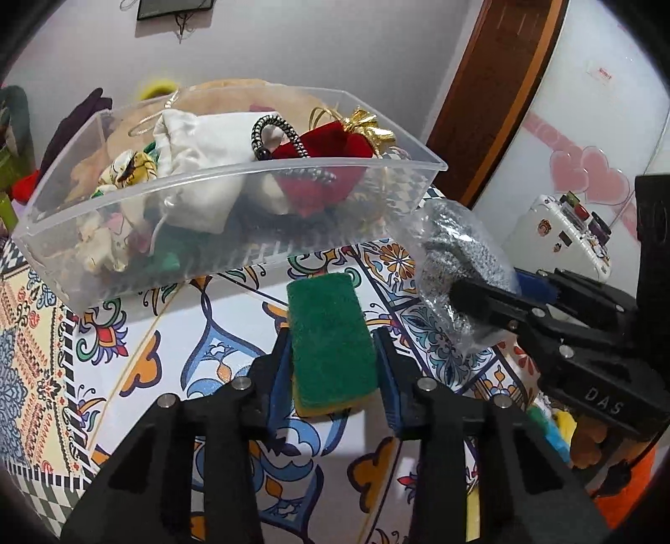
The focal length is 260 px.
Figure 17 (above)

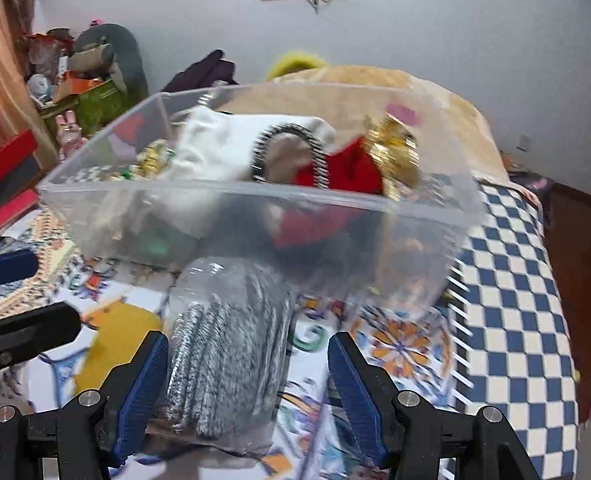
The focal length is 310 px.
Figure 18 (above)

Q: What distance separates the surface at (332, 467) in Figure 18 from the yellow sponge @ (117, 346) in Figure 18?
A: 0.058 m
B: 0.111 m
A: B
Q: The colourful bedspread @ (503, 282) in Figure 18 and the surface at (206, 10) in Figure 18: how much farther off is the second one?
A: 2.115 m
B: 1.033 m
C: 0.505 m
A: B
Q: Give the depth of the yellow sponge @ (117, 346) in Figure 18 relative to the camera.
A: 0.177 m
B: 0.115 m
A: B
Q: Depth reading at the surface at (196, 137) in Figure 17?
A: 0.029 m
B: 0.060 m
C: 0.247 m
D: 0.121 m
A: D
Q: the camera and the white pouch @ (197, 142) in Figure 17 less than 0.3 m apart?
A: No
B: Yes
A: B
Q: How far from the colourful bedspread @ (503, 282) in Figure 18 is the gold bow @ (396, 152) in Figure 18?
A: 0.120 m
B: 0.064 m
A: A
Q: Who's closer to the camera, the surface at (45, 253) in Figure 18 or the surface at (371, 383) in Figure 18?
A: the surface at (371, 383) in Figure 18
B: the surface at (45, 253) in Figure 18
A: A
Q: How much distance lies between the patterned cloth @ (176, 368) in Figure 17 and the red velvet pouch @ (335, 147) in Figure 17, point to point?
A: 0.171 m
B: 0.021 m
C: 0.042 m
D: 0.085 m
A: A
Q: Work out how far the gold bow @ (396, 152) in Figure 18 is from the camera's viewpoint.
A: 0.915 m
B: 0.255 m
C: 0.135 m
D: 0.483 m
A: C
